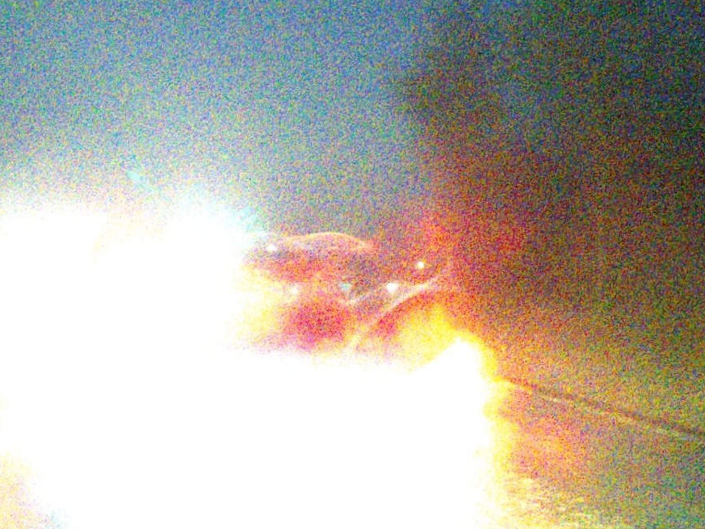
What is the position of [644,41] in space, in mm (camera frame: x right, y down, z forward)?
(6231, -4557, 28829)

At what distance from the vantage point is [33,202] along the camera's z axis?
5778 millimetres

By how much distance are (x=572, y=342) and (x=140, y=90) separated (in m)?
22.8

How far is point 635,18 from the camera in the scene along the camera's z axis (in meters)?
28.4

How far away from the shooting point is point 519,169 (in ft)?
126

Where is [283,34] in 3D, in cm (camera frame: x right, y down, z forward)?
(-31, -99, 588)

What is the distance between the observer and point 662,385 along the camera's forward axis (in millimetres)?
20221

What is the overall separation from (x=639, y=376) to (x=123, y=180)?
1712 cm

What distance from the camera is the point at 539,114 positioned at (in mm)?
34404

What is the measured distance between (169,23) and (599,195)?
23.3 meters

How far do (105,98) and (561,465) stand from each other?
6916 millimetres

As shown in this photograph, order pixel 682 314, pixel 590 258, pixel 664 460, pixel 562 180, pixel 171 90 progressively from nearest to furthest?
pixel 171 90 < pixel 664 460 < pixel 682 314 < pixel 590 258 < pixel 562 180

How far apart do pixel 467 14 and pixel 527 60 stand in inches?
484

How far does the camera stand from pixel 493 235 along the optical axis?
129 ft

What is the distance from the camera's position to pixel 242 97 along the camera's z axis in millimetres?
5941

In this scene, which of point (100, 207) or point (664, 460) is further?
point (664, 460)

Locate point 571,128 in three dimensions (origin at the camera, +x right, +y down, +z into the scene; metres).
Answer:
(4.79, -2.83, 29.27)

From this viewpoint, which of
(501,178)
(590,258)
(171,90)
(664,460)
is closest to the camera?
(171,90)

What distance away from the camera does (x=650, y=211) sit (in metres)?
25.3

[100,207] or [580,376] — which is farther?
[580,376]

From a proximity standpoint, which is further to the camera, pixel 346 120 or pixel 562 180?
pixel 562 180

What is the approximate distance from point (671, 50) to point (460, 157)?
12.0 m

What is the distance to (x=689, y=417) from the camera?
17.8m
